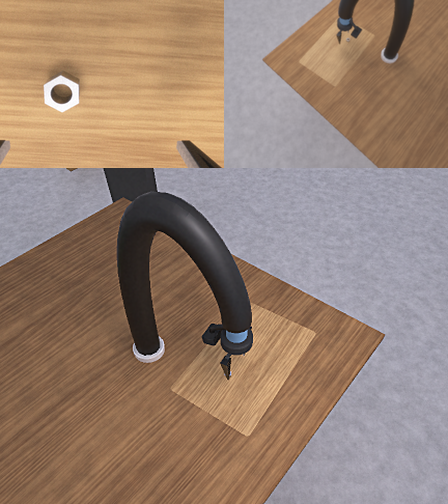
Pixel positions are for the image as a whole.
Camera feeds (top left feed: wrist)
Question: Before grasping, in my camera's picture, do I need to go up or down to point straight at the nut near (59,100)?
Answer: up

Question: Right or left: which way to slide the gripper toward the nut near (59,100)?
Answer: left

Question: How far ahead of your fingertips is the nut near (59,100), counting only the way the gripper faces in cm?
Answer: 2.6

